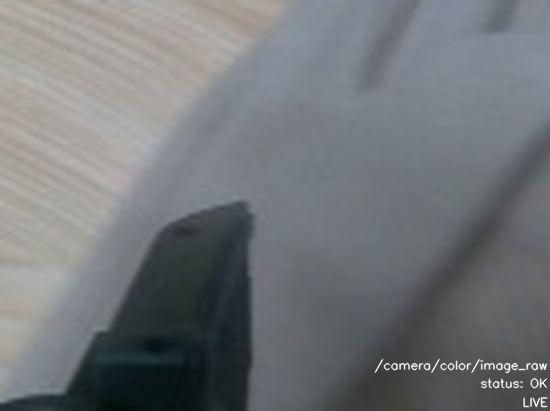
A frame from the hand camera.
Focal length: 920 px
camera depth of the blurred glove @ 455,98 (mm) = 140
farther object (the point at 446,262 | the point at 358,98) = point at 358,98
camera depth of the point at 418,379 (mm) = 135
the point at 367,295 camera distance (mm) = 132
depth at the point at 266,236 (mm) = 150
